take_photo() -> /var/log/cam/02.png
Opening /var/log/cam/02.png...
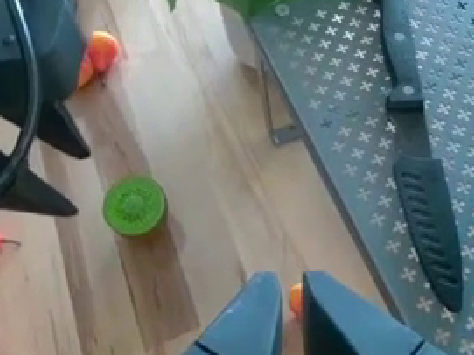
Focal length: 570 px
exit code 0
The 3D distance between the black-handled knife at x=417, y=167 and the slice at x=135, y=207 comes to 21.9 cm.
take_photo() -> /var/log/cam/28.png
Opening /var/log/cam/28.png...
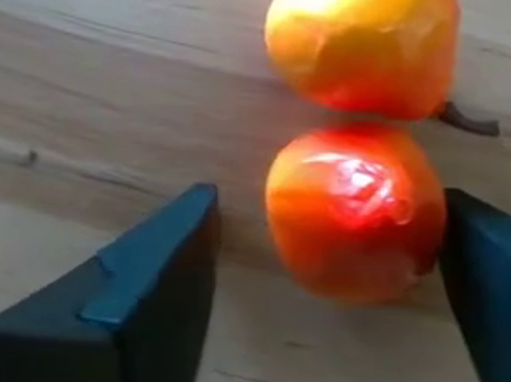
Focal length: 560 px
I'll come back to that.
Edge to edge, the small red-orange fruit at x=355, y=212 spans 2.7 cm.
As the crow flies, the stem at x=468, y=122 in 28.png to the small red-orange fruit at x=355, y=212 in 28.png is 4.0 cm.
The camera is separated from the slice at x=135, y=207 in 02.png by 42.6 cm.
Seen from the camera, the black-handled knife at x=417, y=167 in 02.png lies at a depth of 29.0 cm.
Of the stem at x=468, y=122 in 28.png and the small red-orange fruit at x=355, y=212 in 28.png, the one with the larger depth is the stem.
